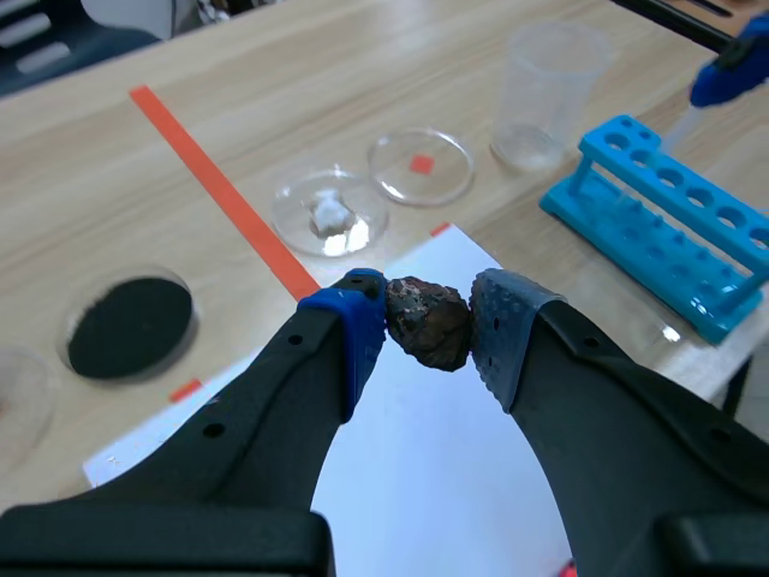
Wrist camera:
5.7 centimetres: is the dark brown mineral seen at (x=428, y=315) wider than that? Reply YES or NO.
Answer: NO.
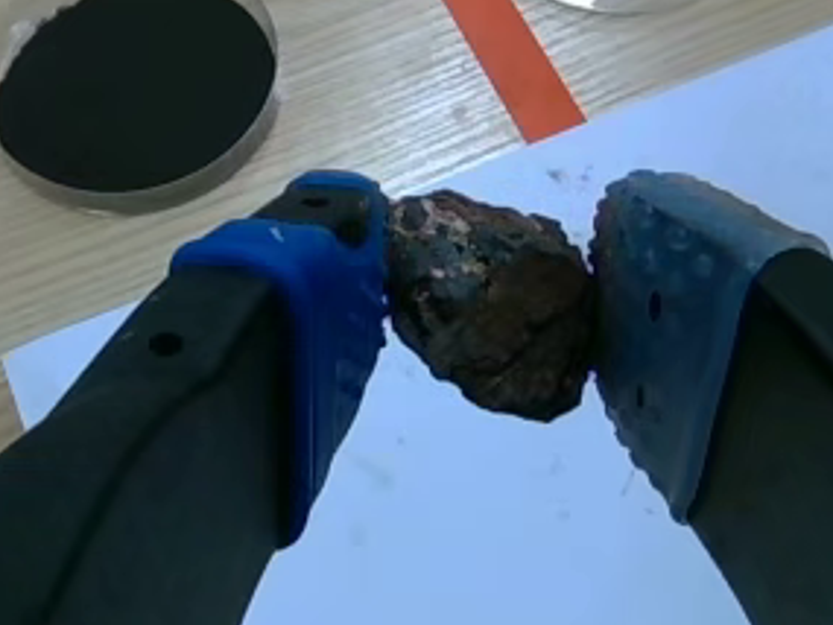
1 centimetre: is the dark rock seen at (x=489, y=284) wider than that? Reply YES or NO.
Answer: YES.
